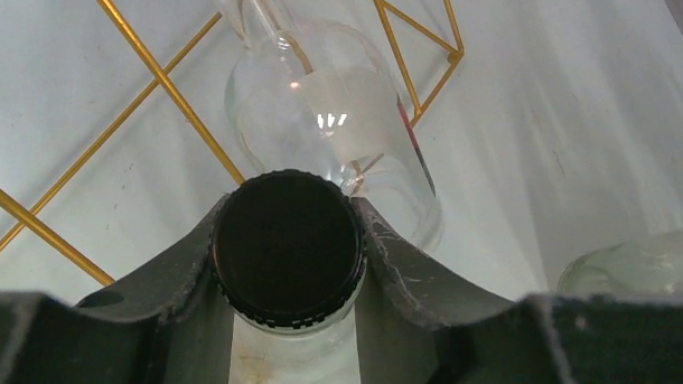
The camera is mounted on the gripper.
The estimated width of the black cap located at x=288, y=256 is 0.031 metres.
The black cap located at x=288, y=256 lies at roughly 0.095 metres from the camera.
